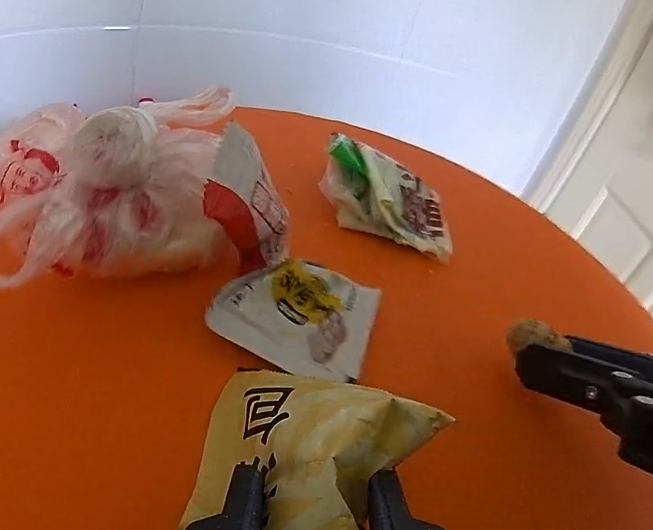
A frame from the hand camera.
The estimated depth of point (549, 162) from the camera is 109 cm.
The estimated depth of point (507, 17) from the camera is 81 cm.
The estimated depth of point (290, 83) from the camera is 84 cm.
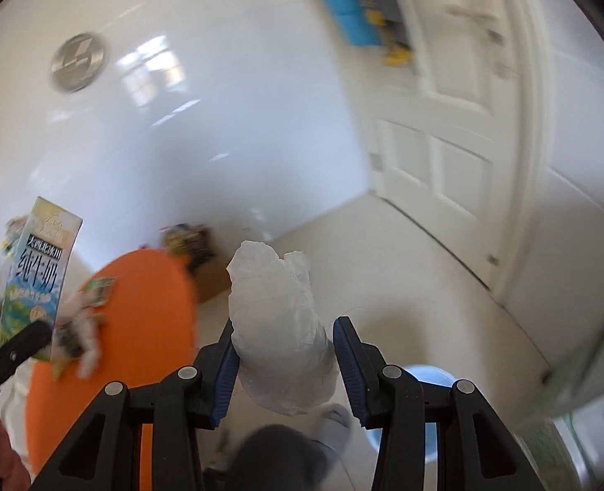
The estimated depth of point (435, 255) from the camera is 108 cm.
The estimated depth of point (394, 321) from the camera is 93 cm.
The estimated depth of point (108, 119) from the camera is 84 cm.
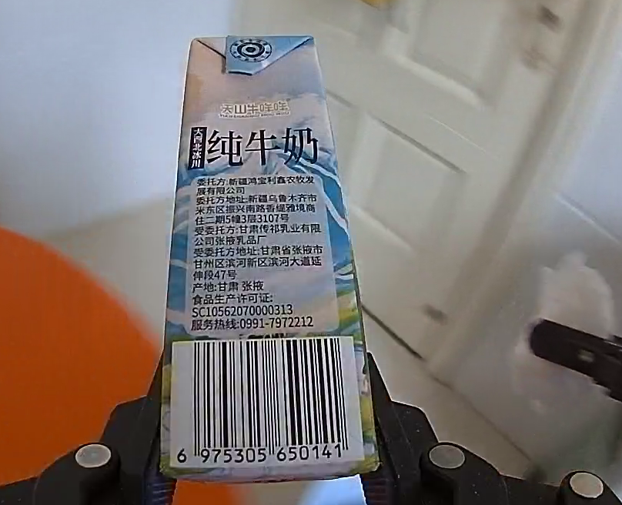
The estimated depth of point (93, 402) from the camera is 26 cm.
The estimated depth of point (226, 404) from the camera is 8 cm.
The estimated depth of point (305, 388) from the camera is 8 cm.
